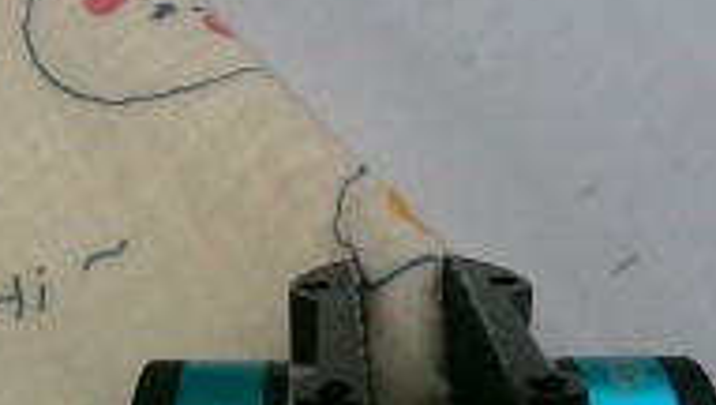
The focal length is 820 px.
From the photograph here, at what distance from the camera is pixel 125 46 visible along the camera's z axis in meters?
0.136

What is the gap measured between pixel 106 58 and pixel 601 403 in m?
0.096

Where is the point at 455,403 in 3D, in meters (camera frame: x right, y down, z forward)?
(0.011, 0.023, 0.091)

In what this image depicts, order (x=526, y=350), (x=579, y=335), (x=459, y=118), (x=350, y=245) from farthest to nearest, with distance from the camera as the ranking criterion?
(x=459, y=118) → (x=579, y=335) → (x=350, y=245) → (x=526, y=350)

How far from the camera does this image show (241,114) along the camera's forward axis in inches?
4.83

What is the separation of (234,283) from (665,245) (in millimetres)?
70

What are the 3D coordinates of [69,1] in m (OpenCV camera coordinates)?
(-0.051, -0.035, 0.147)

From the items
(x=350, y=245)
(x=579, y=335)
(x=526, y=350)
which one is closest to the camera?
(x=526, y=350)

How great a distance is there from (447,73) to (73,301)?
81 mm

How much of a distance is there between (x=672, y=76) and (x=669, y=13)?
0.047 feet

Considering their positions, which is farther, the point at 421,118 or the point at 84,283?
the point at 421,118

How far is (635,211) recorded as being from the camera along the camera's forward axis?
0.137 meters

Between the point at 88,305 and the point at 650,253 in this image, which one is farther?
the point at 650,253

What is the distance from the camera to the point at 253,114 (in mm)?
123

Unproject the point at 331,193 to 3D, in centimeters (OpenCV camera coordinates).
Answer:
(-0.4, -0.1, 11.1)

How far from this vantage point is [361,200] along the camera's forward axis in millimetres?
110

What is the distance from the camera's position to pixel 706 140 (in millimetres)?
142

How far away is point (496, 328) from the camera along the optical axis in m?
0.083

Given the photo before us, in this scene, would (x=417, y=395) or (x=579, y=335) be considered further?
(x=579, y=335)

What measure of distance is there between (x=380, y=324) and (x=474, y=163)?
0.182 ft

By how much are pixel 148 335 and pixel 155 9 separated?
0.062 m

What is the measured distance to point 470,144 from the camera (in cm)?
14.8

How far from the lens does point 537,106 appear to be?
150mm
